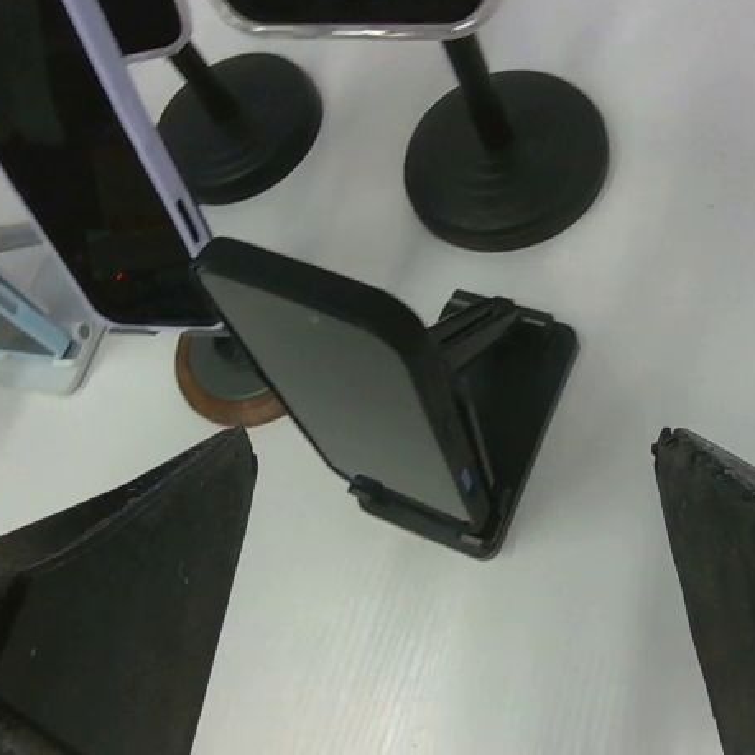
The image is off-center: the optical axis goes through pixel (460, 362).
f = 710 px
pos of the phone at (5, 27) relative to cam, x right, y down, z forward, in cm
(-14.9, -11.0, 23.2)
